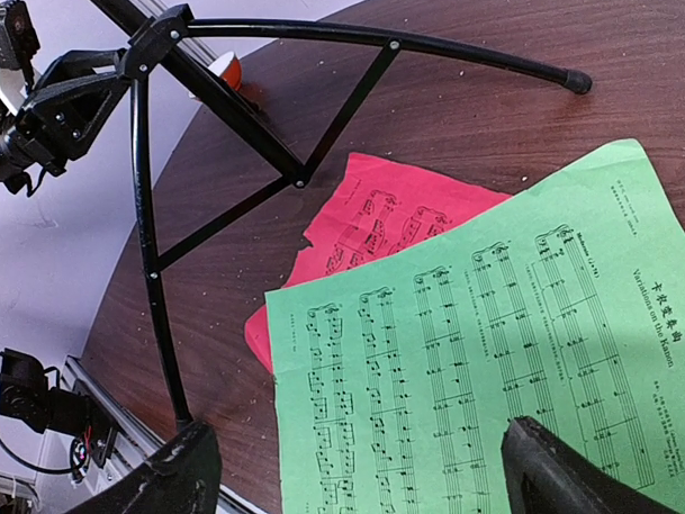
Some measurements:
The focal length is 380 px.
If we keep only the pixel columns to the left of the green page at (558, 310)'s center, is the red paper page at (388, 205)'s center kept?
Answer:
Yes
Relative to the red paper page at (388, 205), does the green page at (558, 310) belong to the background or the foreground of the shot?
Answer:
The foreground
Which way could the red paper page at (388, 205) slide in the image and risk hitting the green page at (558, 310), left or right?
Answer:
Right
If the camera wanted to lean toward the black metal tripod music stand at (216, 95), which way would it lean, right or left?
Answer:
Left
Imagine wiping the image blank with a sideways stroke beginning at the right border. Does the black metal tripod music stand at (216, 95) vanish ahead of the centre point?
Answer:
No
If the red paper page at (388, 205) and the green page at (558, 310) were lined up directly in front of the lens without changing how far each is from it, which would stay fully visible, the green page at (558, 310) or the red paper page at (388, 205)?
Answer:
The green page
